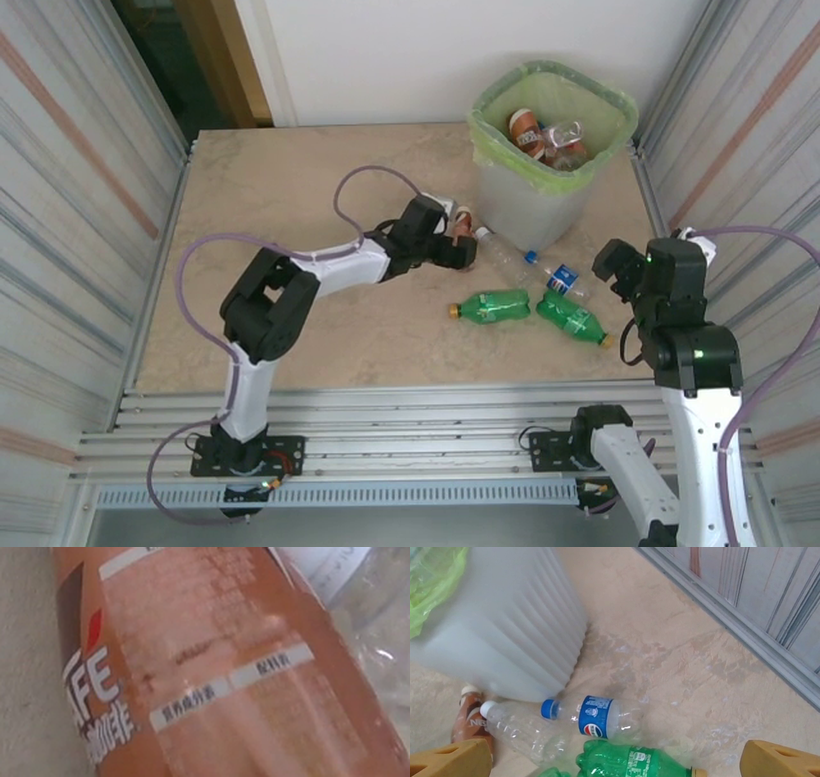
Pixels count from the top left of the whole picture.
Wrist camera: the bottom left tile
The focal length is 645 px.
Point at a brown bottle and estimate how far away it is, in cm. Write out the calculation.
Pixel: (183, 653)
Opposite edges: (83, 736), (322, 607)
Size in pixels = √((322 - 83)² + (736 - 607)²) = 272 px
True size ≈ 5.3 cm
Depth = focal length · true size / size in pixels = 645 · 5.3 / 272 = 12.6 cm
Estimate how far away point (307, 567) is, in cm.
15.1
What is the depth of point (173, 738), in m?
0.11
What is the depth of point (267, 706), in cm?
11.2
